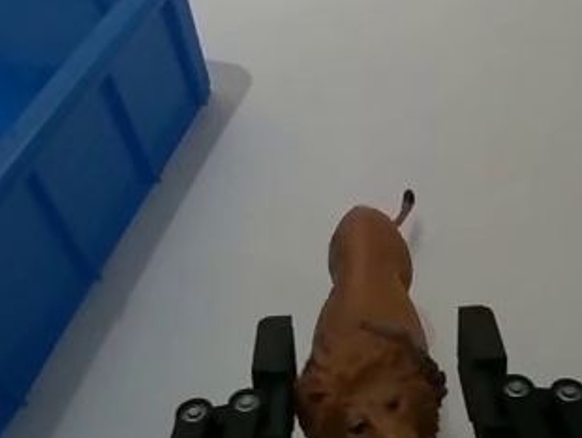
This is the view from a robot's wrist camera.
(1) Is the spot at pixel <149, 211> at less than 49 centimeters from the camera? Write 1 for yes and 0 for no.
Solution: 1
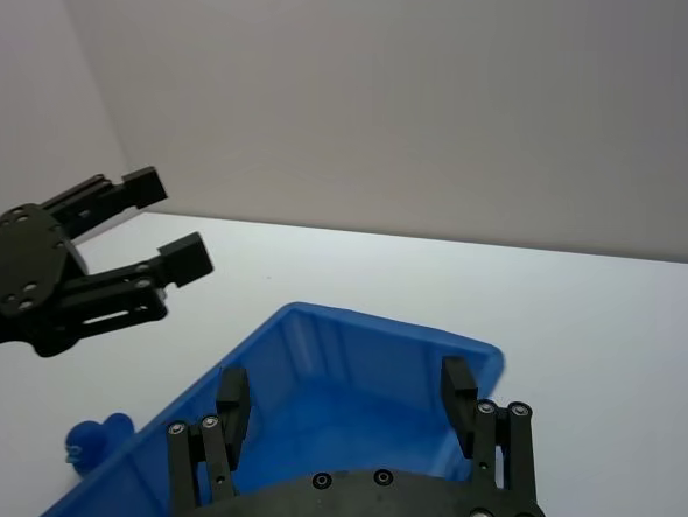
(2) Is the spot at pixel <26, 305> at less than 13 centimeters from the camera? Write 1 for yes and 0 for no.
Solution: 0
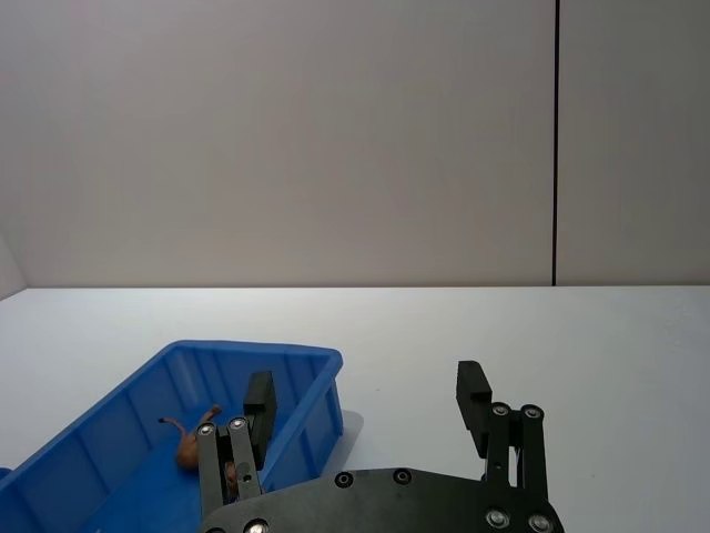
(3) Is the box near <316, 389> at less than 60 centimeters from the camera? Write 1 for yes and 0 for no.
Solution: 1
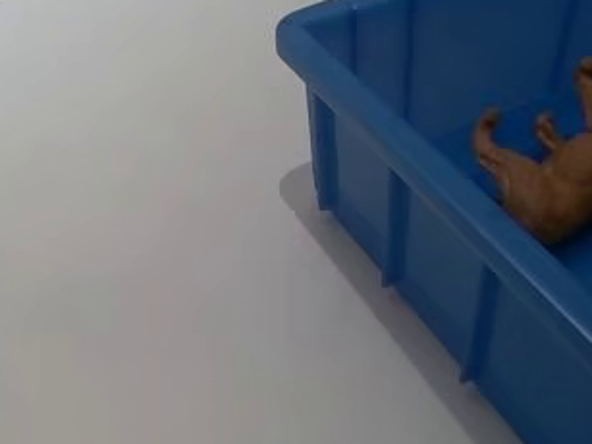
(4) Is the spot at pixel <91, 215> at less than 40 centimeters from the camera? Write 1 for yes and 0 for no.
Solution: 1
